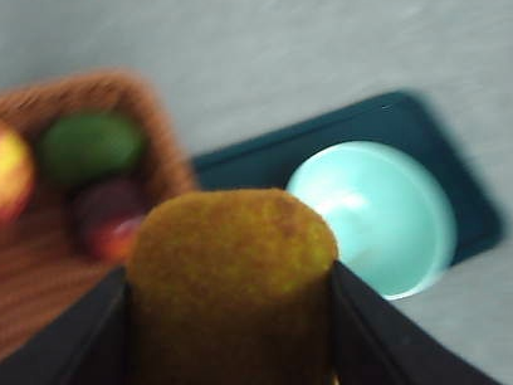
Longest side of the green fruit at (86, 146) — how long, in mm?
about 76 mm
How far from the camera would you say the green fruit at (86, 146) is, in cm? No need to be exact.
about 40 cm
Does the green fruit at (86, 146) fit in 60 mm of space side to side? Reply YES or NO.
YES
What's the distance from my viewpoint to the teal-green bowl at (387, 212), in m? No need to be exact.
about 0.47 m
